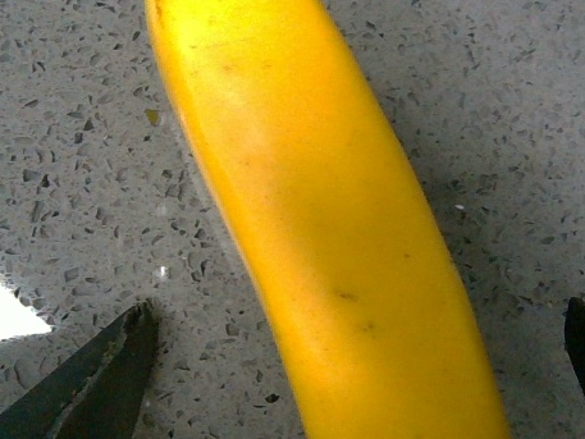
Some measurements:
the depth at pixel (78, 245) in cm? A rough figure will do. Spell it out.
eleven centimetres

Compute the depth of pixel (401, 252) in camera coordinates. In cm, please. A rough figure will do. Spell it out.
eight centimetres

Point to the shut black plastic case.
can't see any shut black plastic case

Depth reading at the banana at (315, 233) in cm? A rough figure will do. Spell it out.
eight centimetres

